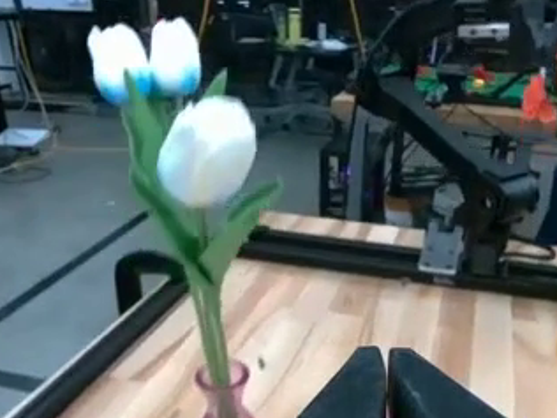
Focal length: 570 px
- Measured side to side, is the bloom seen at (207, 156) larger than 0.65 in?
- Yes.
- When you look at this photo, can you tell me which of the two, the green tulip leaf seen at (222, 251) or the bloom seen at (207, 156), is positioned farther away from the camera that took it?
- The green tulip leaf.
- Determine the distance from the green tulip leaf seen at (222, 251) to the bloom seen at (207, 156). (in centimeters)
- 7.2 cm.
